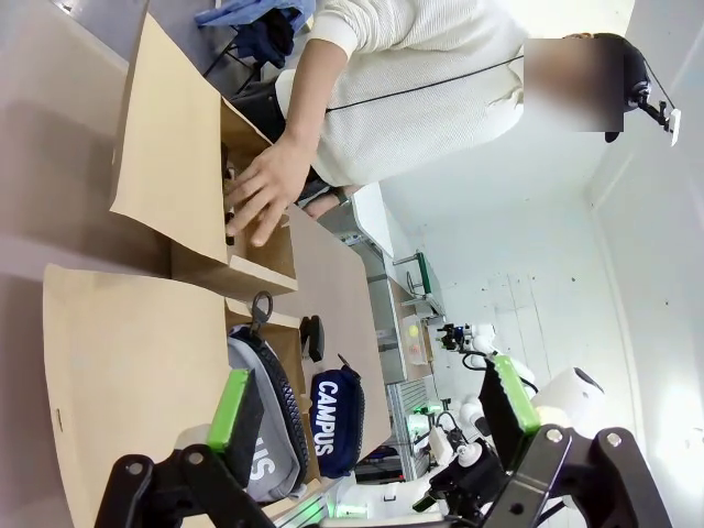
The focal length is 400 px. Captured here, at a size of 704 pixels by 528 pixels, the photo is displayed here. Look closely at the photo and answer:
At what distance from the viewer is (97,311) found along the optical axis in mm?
257

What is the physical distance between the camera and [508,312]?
3539mm

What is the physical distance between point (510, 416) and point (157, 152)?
33.5 centimetres

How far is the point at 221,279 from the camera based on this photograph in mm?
465

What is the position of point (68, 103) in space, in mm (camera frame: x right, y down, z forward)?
(-300, -176, 320)

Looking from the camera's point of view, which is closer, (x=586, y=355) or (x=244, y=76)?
(x=244, y=76)

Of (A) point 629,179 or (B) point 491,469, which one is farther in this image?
(A) point 629,179

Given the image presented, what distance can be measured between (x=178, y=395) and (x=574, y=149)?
3.556 meters

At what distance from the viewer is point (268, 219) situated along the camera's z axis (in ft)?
1.736

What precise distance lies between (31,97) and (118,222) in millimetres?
171

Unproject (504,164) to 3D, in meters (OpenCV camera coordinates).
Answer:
(1.321, -0.914, 3.206)

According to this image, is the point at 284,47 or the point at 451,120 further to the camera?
the point at 284,47

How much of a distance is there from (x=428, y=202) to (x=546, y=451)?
147.13 inches

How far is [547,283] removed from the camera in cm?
348.3

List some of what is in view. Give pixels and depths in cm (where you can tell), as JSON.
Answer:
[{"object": "navy case", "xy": [329, 409], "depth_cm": 73.2}, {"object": "grey case", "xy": [271, 420]}, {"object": "black stapler", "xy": [312, 337], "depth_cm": 74.8}]

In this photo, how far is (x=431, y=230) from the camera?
13.381 ft

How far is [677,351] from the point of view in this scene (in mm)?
2074

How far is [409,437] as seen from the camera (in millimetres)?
2066
